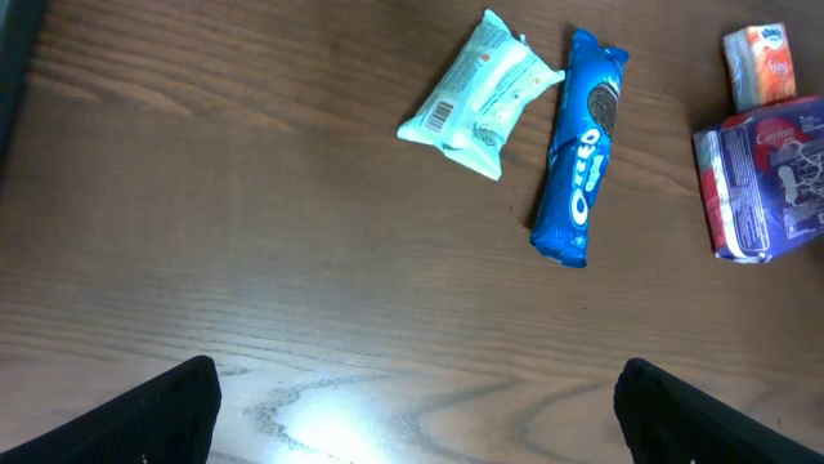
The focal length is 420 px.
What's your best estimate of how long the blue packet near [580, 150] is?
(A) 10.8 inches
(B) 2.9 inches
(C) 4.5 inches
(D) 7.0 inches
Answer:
D
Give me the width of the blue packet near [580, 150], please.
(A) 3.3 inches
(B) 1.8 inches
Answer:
B
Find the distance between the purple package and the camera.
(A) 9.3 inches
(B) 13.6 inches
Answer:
B
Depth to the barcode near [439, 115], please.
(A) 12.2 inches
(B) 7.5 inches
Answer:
A
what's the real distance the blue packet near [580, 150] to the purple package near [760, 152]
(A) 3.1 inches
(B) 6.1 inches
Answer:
B
